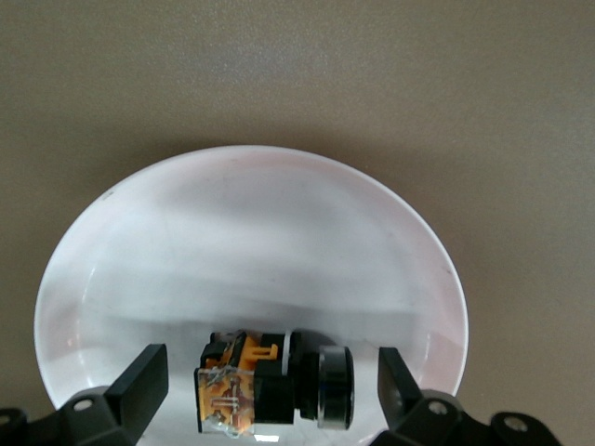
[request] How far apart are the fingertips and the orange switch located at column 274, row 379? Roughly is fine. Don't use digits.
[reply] Twenty-one millimetres
